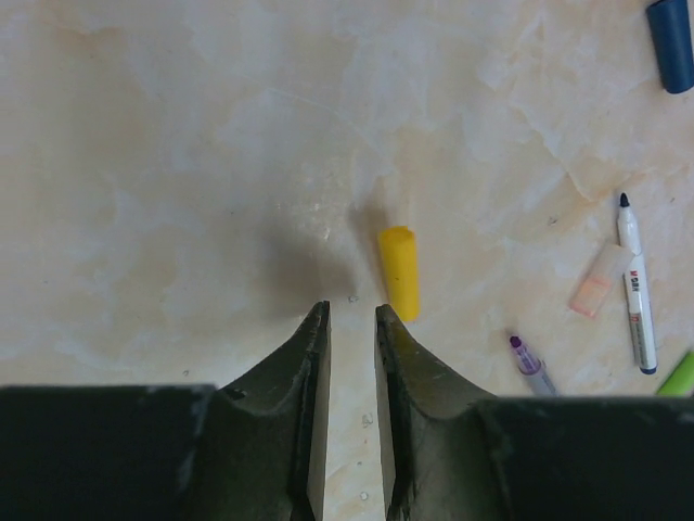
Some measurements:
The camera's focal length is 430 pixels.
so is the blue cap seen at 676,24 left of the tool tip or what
no
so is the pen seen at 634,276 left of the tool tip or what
no
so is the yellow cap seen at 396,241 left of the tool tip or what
no
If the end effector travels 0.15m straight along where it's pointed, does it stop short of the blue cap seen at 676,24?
no
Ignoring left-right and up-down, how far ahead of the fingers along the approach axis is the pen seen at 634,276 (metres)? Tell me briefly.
0.055m in the pointing direction.
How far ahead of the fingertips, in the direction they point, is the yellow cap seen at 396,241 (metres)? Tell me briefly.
Still 0.020m.
